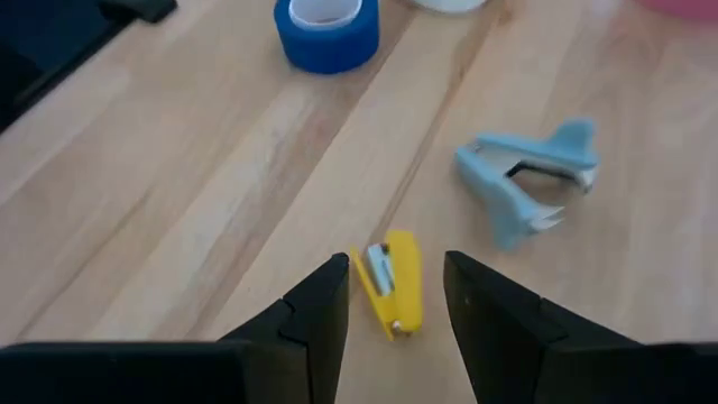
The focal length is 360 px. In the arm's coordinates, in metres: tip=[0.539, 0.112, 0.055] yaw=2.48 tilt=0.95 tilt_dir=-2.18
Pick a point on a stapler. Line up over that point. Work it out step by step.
Stapler: pixel (392, 279)
Spot straight below the gripper: (394, 296)
Gap right in the picture ~ -0.001 m
Gap up in the picture ~ 0.006 m
Picture right, in the arm's axes = (cos(yaw), sin(yaw)) = (cos(2.48), sin(2.48)) = (-0.789, 0.614)
Picture up, in the arm's axes = (-sin(yaw), cos(yaw)) = (-0.614, -0.789)
Move = gap right * picture right + gap up * picture up = -0.001 * (-0.789, 0.614) + 0.006 * (-0.614, -0.789) = (-0.003, -0.005) m
Target = tip + move = (0.539, 0.112) + (-0.003, -0.005) = (0.536, 0.107) m
Distance to move = sqrt((-0.003)**2 + (-0.005)**2) = 0.006 m
Lined up to begin with (within 0.02 m)? 0.006 < 0.02, so yes
